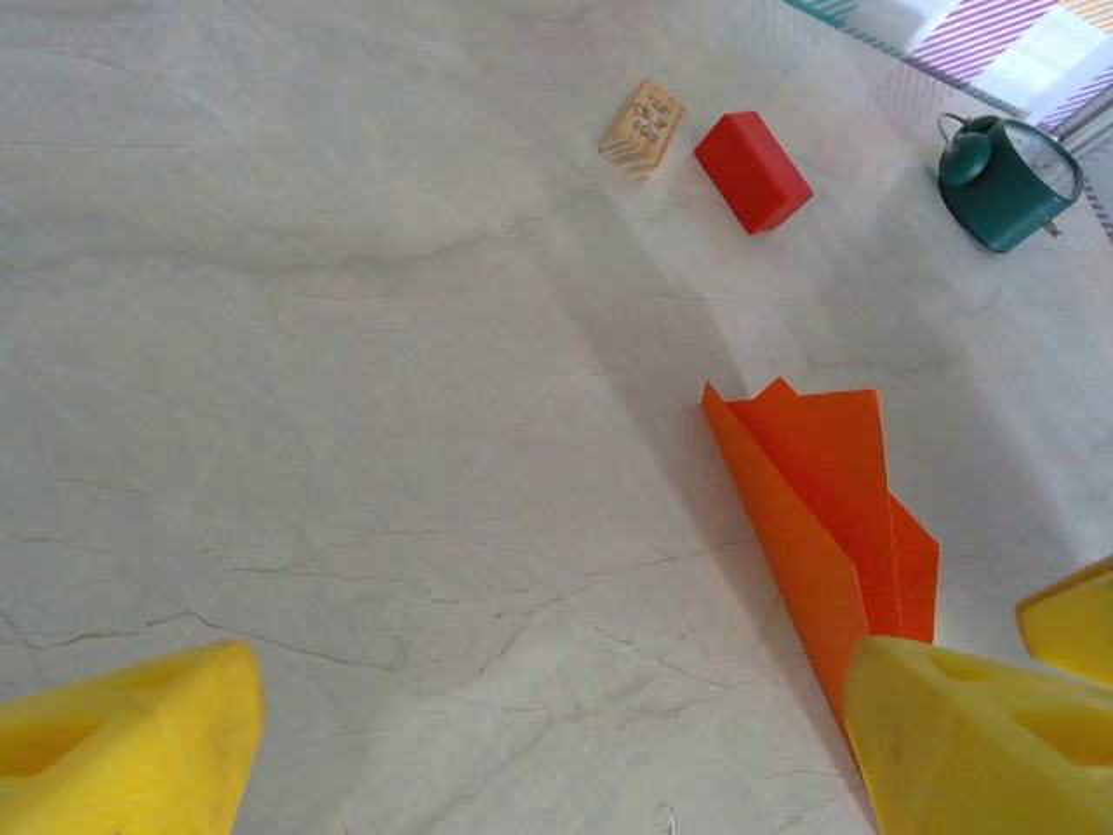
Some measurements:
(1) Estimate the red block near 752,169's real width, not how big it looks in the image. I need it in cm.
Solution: 3.9 centimeters, roughly.
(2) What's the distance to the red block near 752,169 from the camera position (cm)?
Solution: I'd estimate 36.2 centimeters.
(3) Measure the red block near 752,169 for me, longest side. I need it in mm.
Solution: around 65 millimeters
